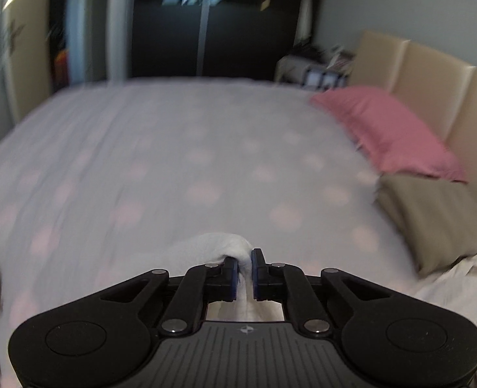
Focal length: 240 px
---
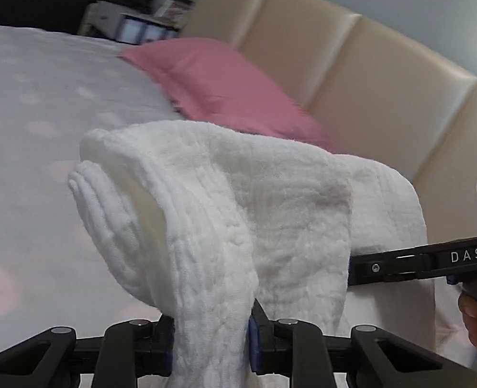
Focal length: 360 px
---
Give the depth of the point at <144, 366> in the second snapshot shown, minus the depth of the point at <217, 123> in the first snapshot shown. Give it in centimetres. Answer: -74.0 cm
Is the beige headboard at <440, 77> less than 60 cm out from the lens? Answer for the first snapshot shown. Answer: no
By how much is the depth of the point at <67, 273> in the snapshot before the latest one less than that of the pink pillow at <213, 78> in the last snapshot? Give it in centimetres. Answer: 73.5 cm
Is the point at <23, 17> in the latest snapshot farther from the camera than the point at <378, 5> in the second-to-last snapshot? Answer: yes
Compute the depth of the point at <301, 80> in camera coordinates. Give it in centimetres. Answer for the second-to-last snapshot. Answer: 158.3 cm
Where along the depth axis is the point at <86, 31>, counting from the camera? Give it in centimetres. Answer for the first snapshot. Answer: 232.8 cm
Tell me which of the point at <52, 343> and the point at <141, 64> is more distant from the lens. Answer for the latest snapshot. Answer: the point at <141, 64>
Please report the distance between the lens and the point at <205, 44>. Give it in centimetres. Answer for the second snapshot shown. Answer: 123.3 cm
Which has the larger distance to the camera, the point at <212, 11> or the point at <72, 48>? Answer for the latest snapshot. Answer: the point at <212, 11>
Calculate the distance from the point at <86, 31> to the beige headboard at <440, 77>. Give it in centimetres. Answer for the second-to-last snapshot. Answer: 389.3 cm
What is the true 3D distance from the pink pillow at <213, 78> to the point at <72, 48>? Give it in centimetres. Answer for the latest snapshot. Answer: 58.1 cm
